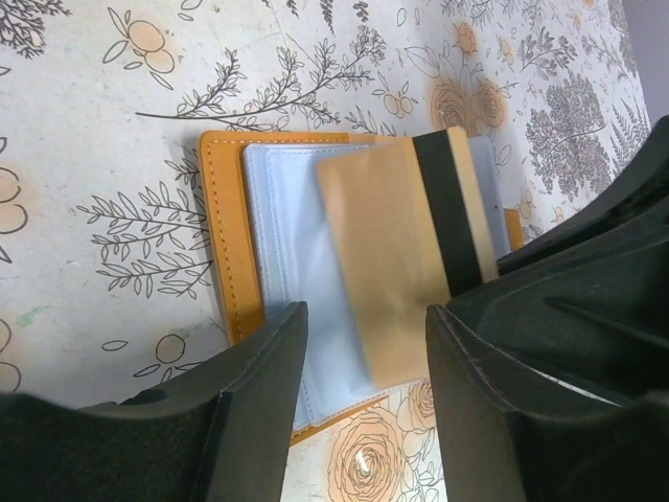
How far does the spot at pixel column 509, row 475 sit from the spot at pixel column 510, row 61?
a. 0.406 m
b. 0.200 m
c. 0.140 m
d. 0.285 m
d. 0.285 m
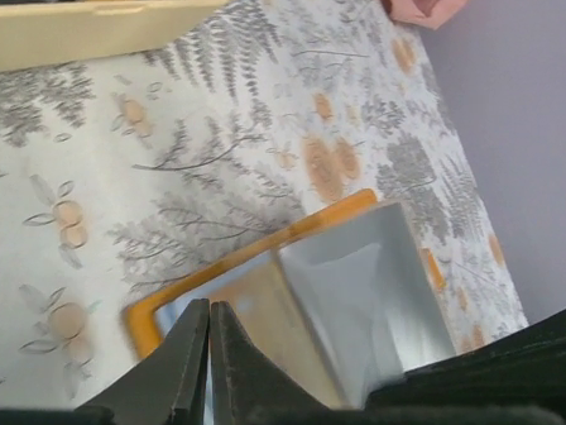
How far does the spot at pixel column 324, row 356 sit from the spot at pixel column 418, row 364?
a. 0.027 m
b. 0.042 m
b. 0.042 m
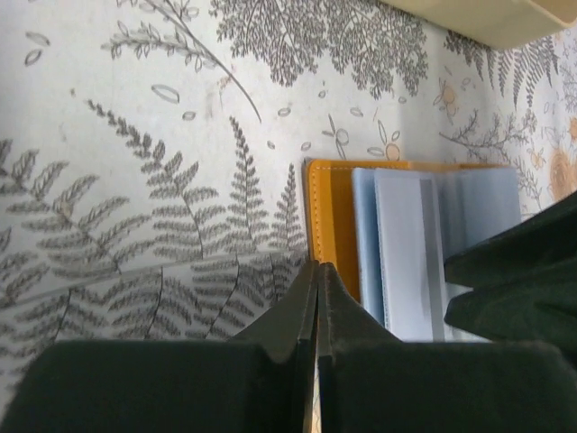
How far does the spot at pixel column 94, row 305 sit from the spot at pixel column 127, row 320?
0.010 m.
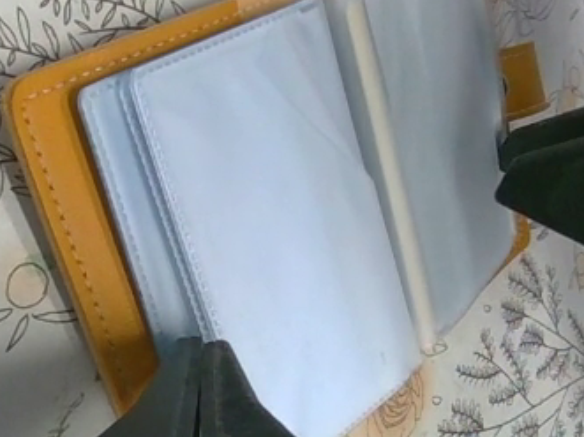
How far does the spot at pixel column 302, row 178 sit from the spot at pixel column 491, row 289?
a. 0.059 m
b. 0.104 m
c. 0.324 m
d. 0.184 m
b. 0.104 m
